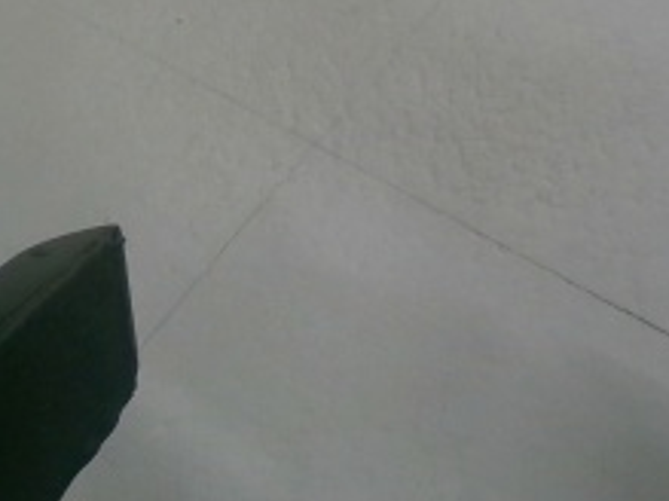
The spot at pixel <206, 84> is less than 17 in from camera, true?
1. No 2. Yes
2
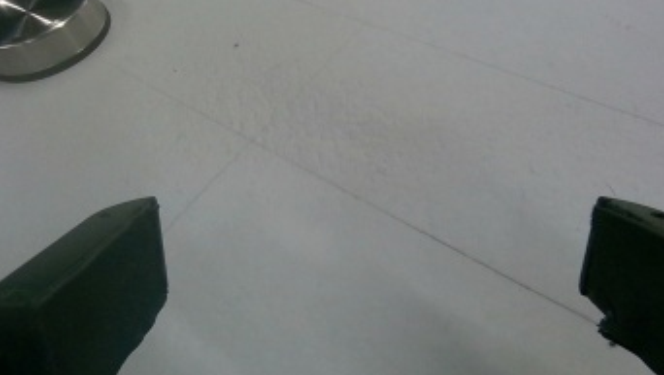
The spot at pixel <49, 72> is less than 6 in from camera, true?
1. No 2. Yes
1
